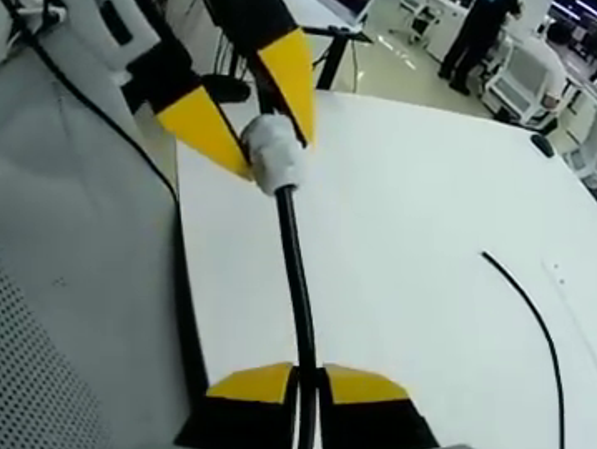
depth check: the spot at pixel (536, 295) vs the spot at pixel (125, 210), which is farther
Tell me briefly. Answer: the spot at pixel (536, 295)
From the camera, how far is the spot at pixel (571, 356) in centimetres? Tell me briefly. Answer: Maybe 39.0 cm.
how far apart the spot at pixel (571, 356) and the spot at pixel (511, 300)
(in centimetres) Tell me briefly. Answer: I'd say 15.2 cm.
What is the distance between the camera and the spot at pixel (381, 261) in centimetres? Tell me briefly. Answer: Around 41.3 cm.
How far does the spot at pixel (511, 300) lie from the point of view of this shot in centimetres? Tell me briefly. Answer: Somewhere near 43.1 cm.
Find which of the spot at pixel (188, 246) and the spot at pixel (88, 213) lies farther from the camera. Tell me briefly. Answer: The more distant is the spot at pixel (188, 246).
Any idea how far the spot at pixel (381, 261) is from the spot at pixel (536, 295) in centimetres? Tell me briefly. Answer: Roughly 28.6 cm in a straight line.
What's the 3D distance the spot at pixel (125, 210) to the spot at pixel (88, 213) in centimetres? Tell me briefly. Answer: The distance is about 5.2 cm.
